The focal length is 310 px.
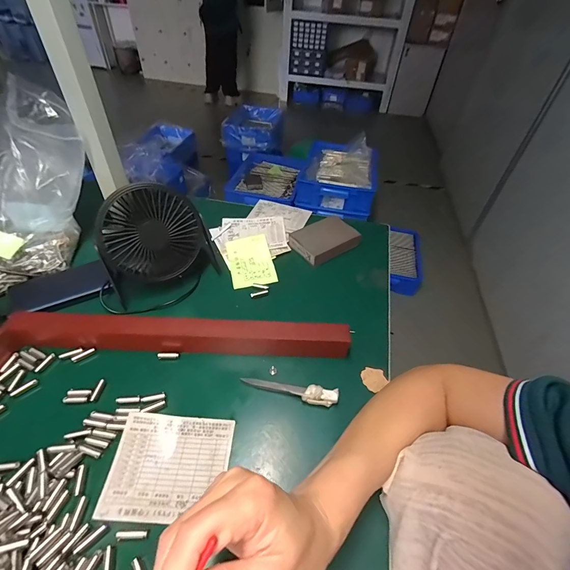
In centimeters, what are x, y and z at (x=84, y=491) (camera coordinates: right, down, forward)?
(-17.9, 18.5, 27.9)

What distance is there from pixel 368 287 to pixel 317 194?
2.760 feet

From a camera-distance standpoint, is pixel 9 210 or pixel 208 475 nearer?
pixel 208 475

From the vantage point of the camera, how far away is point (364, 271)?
498mm

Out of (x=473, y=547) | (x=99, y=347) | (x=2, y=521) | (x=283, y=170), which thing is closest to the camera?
(x=473, y=547)

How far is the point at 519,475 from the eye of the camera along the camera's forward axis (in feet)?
0.652

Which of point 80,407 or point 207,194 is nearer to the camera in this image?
point 80,407

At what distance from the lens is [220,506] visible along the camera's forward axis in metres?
0.156

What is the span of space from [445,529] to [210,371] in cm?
25.7

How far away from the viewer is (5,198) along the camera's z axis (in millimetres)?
454

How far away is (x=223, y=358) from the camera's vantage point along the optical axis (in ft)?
1.226

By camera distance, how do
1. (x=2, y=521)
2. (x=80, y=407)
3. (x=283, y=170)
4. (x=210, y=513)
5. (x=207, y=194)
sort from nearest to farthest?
1. (x=210, y=513)
2. (x=2, y=521)
3. (x=80, y=407)
4. (x=283, y=170)
5. (x=207, y=194)

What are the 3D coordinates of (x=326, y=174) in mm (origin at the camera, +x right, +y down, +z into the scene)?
(175, -460, 1299)

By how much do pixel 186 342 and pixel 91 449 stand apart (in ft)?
0.451

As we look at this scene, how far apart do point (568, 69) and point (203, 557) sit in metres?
1.896

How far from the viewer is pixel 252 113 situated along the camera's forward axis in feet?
7.056

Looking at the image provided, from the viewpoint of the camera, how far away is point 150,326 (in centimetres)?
36.5

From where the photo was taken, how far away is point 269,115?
2092mm

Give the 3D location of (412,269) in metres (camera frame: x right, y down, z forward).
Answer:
(0.621, -0.073, 1.517)

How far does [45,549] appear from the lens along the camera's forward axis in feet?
0.808

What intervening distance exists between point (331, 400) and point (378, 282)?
21.8 centimetres

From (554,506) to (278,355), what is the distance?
0.849ft

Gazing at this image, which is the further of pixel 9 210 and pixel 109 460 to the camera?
pixel 9 210
